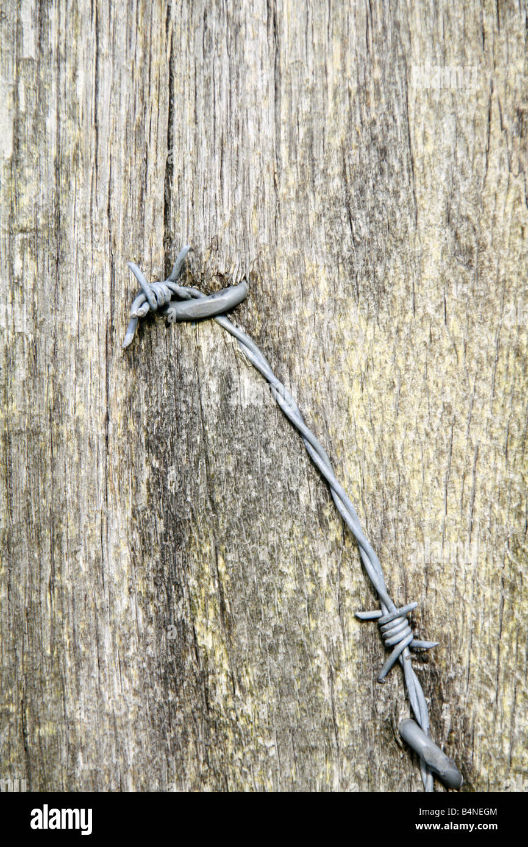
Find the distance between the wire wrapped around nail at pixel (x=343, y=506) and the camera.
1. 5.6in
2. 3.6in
1

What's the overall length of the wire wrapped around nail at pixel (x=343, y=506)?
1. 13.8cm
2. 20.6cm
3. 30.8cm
1

